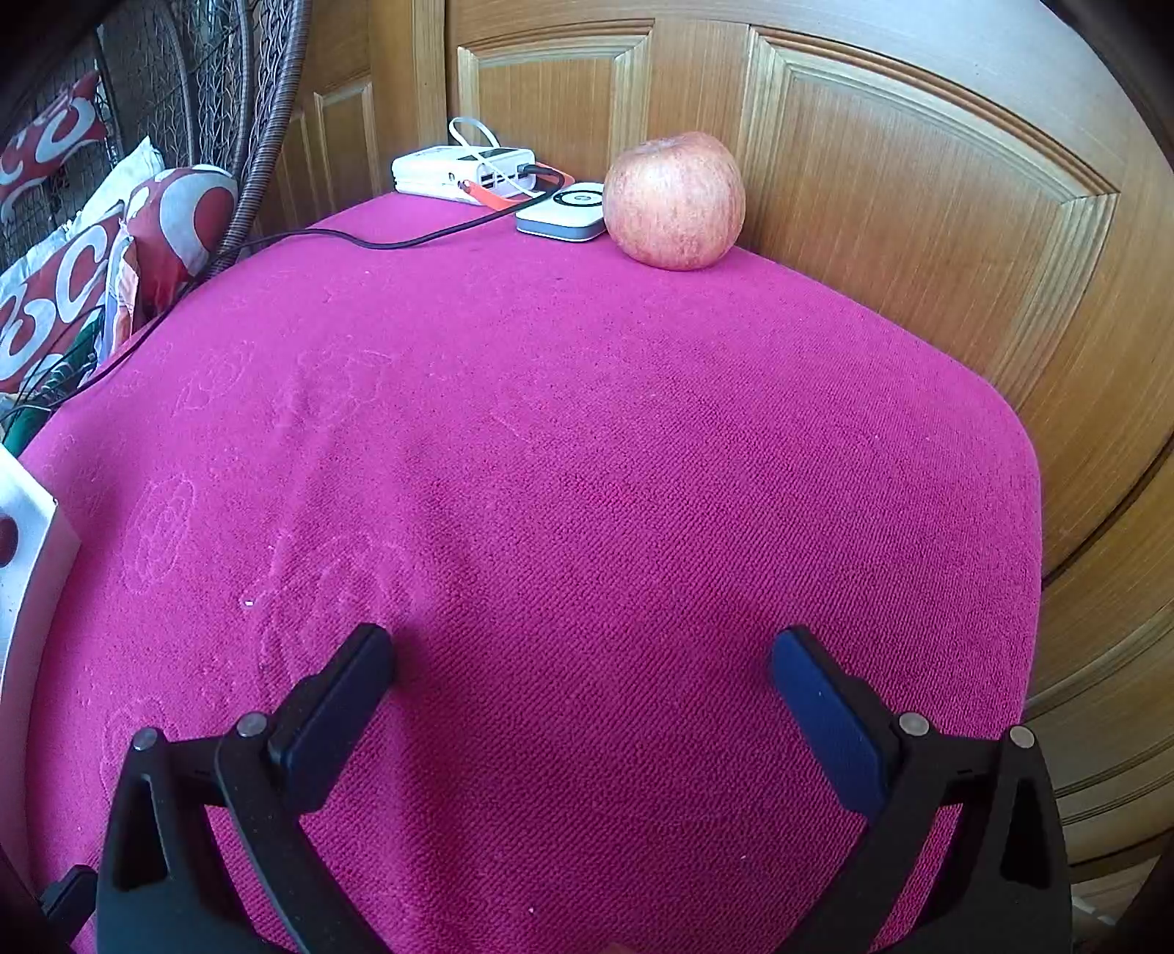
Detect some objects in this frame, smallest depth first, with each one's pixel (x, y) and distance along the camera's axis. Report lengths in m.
- red apple: [676, 202], 0.191 m
- small white device: [574, 213], 0.257 m
- small white device: [439, 172], 0.311 m

